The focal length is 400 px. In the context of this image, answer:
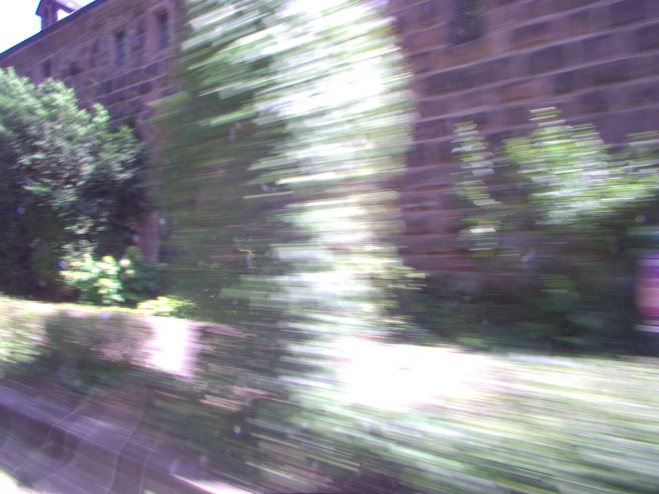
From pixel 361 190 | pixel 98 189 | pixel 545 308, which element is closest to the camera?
pixel 361 190

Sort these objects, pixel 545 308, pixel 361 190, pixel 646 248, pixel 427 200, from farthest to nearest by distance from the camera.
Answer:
1. pixel 427 200
2. pixel 545 308
3. pixel 646 248
4. pixel 361 190

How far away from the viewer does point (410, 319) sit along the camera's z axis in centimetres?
651

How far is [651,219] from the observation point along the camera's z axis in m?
4.71

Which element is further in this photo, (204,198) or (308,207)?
(204,198)

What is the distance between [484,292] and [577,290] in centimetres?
202

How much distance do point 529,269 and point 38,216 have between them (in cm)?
1177

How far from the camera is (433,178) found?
778cm

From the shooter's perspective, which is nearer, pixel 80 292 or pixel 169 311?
pixel 169 311

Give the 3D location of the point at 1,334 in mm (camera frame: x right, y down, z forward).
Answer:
(-3728, 956, 4393)

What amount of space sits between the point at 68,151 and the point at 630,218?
11193 millimetres

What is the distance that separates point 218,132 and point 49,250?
1071 centimetres

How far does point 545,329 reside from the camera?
18.1ft

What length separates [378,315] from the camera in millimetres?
6564

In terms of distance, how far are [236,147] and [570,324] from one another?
5.08 metres

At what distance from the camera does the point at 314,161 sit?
66.2 inches

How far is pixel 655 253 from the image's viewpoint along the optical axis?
454 centimetres

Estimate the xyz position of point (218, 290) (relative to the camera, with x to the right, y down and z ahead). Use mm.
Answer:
(-558, 211, 2011)

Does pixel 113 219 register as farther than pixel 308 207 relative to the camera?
Yes

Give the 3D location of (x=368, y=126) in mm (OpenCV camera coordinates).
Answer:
(197, -590, 2079)

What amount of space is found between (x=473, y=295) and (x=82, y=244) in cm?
989

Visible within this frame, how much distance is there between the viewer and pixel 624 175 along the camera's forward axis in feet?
18.4

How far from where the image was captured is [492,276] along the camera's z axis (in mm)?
6454
